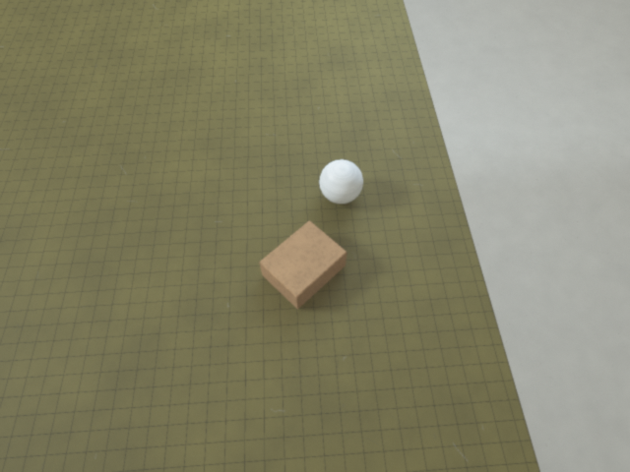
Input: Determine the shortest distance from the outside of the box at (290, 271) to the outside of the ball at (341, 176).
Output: 36 millimetres
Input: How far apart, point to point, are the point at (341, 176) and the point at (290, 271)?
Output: 104 millimetres
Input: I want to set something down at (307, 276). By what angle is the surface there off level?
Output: 1 degree
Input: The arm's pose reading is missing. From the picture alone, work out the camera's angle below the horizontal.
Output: 59 degrees
